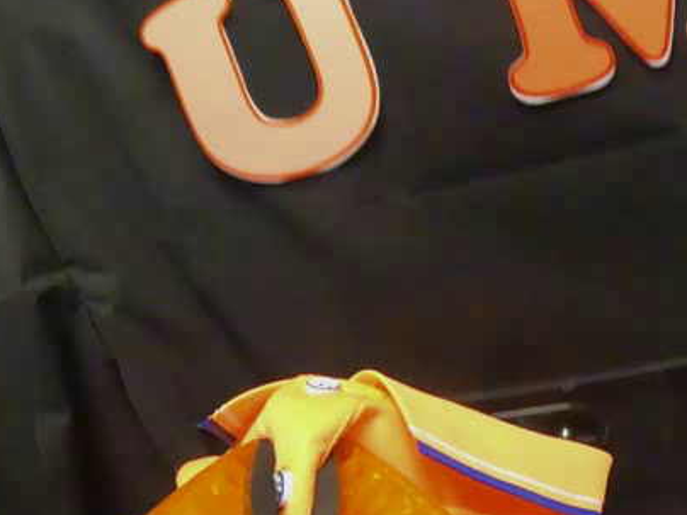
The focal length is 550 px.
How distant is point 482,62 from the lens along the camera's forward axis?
558mm

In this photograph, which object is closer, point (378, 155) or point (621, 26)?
point (621, 26)

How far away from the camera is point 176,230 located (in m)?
0.797

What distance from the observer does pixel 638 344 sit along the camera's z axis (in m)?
0.640

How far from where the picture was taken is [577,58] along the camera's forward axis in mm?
521

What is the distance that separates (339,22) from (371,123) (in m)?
0.143

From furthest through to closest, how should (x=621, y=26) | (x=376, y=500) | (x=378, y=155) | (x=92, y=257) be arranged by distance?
(x=92, y=257) → (x=378, y=155) → (x=621, y=26) → (x=376, y=500)

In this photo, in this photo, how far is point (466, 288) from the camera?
2.244 ft

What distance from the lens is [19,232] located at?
726mm

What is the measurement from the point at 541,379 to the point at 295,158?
1.565 ft

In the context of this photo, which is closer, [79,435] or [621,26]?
[621,26]

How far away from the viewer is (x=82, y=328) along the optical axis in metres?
0.765

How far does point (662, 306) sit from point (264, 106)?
1.936 feet

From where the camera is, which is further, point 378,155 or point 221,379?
point 221,379

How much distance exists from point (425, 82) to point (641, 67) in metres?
0.254

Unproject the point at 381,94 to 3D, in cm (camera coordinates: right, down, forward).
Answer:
(4.7, -21.5, 60.9)

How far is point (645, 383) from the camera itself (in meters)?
0.659

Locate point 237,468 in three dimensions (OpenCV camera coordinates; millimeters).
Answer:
(-24, 58, 120)

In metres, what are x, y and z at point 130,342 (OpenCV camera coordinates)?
(-0.329, 0.159, 0.804)

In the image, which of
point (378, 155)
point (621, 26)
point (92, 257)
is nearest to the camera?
point (621, 26)

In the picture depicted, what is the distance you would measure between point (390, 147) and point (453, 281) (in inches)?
8.21

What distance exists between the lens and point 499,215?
631 mm

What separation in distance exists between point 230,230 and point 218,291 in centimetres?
12.1
